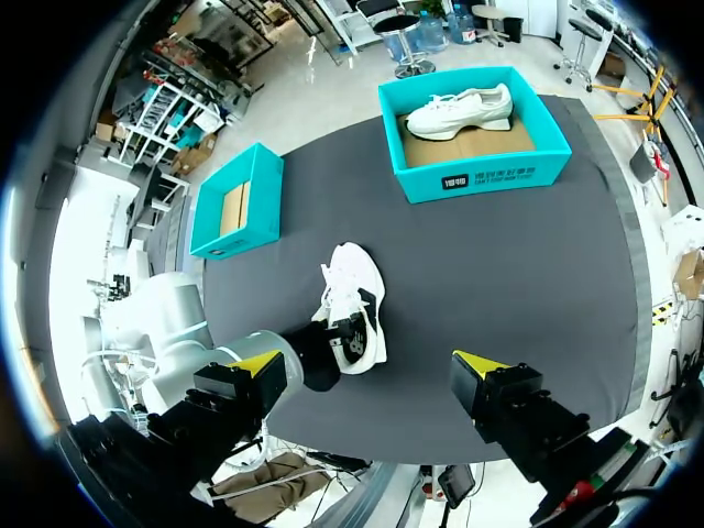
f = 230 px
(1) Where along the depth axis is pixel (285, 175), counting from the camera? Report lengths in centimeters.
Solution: 69.4
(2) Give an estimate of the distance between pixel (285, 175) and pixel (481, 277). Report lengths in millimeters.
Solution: 663
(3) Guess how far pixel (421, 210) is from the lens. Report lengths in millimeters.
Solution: 513
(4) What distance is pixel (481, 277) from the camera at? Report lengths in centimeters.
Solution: 44.9
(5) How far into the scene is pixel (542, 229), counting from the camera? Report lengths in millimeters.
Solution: 404
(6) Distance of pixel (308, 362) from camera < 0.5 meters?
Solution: yes
